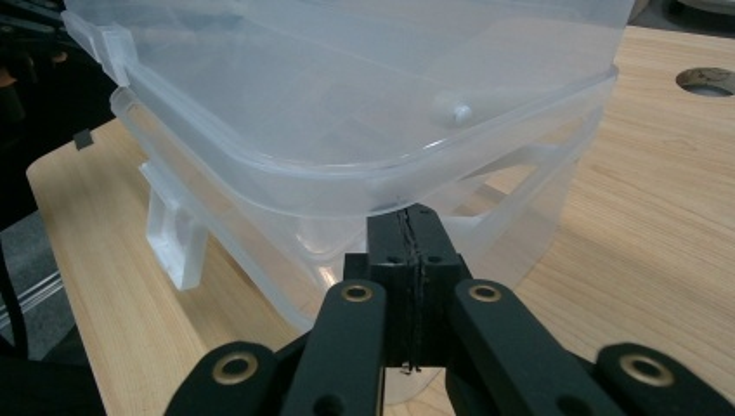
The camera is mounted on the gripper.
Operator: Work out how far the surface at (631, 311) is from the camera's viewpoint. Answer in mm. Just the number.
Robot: 212
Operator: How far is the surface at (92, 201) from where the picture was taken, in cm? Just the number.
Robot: 39.1
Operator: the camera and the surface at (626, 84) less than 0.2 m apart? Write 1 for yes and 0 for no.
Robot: 0
